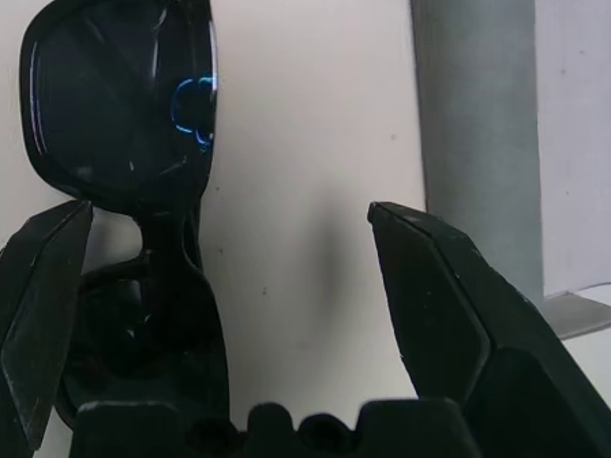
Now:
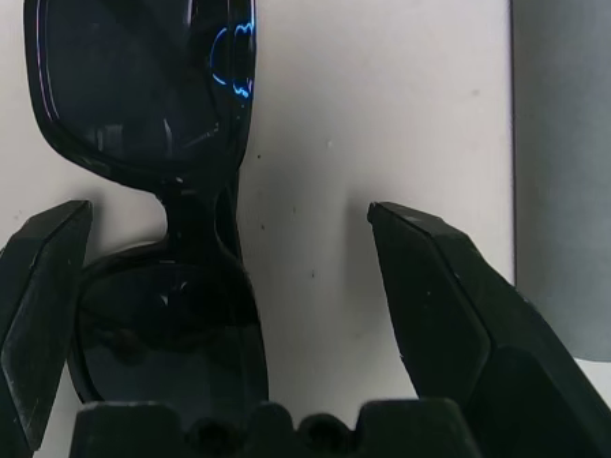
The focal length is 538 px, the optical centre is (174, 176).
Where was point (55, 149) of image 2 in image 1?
[42, 178]
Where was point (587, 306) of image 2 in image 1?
hidden
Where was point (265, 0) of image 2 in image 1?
[221, 59]
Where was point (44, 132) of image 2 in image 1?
[33, 164]
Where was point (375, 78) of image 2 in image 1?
[312, 124]
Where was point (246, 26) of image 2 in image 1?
[209, 78]
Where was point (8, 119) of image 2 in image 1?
[2, 156]
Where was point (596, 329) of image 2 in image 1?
hidden
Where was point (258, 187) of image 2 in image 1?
[217, 216]
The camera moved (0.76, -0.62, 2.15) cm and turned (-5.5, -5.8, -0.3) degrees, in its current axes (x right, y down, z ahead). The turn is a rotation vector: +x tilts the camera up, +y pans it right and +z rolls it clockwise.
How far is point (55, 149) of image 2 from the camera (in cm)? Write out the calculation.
In image 1: (42, 178)
Lens distortion: small
With the camera's turn undone = (42, 178) rotated by (5.5, 5.8, 0.3) degrees = (98, 126)
Disparity in x = 98 - 55 = 43 px
Pixels from centre = 98 - 174 = -76 px
Depth = (focal length × move right - pixels from centre × move ahead) / disparity = (538 × 0.76 - (-76) × 2.15) / 43 = (408.88 - (-163.4)) / 43 = 572.28 / 43 = 13.3 cm
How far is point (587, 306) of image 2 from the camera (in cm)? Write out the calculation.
In image 1: hidden, so can't triangulate
Depth by eye ≈ 14.0 cm
